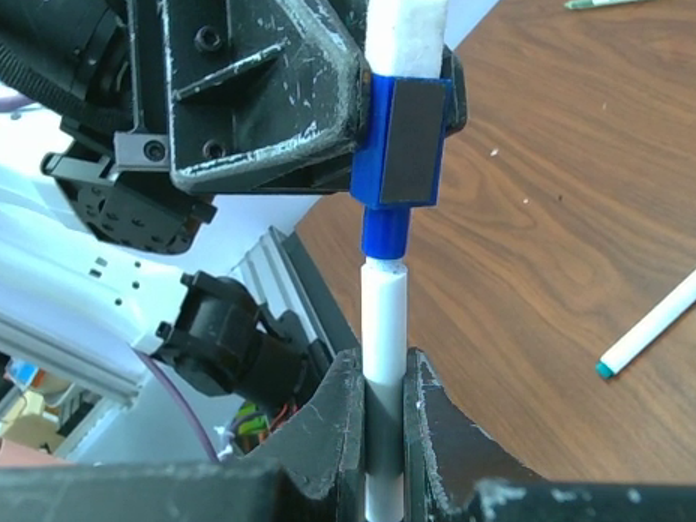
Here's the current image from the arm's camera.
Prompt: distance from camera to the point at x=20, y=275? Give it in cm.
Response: I'd say 43.8 cm.

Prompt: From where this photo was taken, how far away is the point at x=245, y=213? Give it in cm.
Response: Approximately 80.3 cm.

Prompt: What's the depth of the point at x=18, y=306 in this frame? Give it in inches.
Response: Somewhere near 28.7 in.

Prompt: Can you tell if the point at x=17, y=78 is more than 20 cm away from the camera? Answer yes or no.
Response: yes

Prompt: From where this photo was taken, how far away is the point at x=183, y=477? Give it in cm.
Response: The point at x=183, y=477 sits about 3.4 cm away.

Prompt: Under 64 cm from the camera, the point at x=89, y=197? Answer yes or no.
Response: yes

